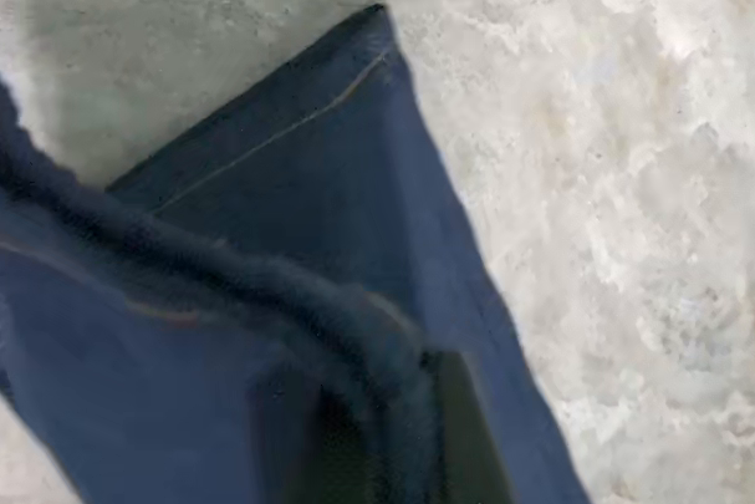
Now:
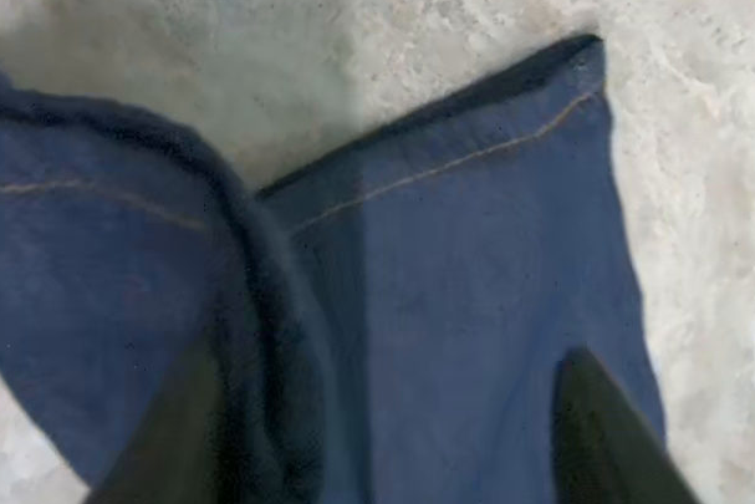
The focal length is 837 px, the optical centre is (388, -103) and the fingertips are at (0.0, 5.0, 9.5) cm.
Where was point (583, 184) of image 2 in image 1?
[393, 139]
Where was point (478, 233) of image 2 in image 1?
[295, 206]
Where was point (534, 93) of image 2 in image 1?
[324, 69]
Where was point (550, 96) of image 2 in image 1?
[341, 68]
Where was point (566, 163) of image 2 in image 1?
[372, 125]
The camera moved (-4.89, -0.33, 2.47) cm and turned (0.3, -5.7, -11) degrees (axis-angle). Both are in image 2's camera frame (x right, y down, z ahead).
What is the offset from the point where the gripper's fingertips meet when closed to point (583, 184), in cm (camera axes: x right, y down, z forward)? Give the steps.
Match in image 1: (393, 139)
Lens distortion: small
Without the rotation = (393, 139) rotated by (-0.3, 5.7, 11) degrees = (429, 149)
Disparity in x = 429 - 583 = -154 px
Pixels from centre = 429 - 388 = 41 px
Depth = (focal length * move right - pixels from centre * move ahead) / disparity = (837 * (-4.89) - 41 * 2.47) / (-154) = (-4092.93 - 101.27) / (-154) = -4194.2 / (-154) = 27.2 cm
Right of the camera ≈ 6.3 cm
Down from the camera ≈ 8.7 cm
Offset = (right, down, depth) - fingertips = (6.3, 8.7, 27.2) - (0.0, 5.0, 9.5) = (6.3, 3.7, 17.7) cm
Between the fingers? no
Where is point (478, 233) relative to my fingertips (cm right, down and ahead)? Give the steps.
Match in image 1: (295, 206)
Lens distortion: small
Without the rotation = (295, 206) rotated by (-0.3, 5.7, 11) degrees = (321, 193)
Disparity in x = 321 - 478 = -157 px
Pixels from centre = 321 - 388 = -67 px
Depth = (focal length * move right - pixels from centre * move ahead) / disparity = (837 * (-4.89) - (-67) * 2.47) / (-157) = (-4092.93 - (-165.49)) / (-157) = -3927.44 / (-157) = 25.0 cm
Right of the camera ≈ 2.7 cm
Down from the camera ≈ 9.4 cm
Offset = (right, down, depth) - fingertips = (2.7, 9.4, 25.0) - (0.0, 5.0, 9.5) = (2.7, 4.4, 15.5) cm
Between the fingers? no
